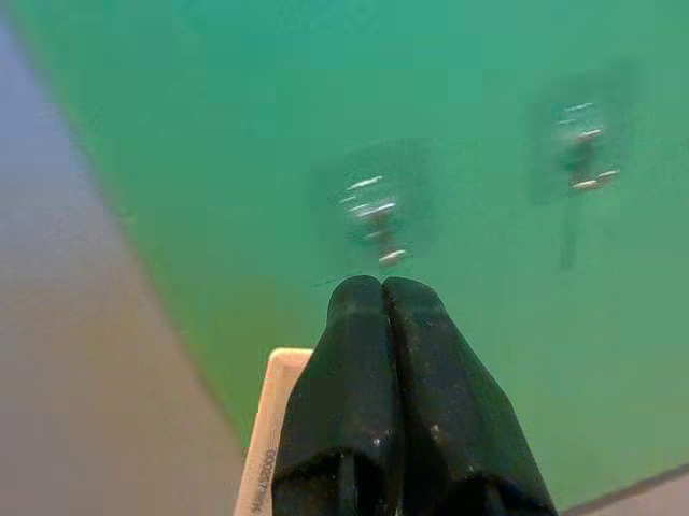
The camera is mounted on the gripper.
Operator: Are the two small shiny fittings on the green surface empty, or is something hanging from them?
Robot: They look empty
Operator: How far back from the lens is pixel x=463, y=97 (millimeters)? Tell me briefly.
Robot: The distance from the camera to pixel x=463, y=97 is 181 mm.
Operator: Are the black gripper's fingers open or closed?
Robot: Closed, tips together
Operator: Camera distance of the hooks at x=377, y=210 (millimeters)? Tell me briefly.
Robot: Seen from the camera, the hooks at x=377, y=210 lies at a depth of 195 mm.
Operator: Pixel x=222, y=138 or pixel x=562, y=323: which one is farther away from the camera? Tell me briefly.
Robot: Measured from the camera, the farther of pixel x=222, y=138 and pixel x=562, y=323 is pixel x=562, y=323.
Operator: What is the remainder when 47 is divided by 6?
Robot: The remainder is 5.
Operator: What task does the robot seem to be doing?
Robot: It seems to be reaching toward one of the small shiny fittings on a green surface.
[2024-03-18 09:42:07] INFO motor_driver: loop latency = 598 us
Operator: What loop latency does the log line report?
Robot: 598 us
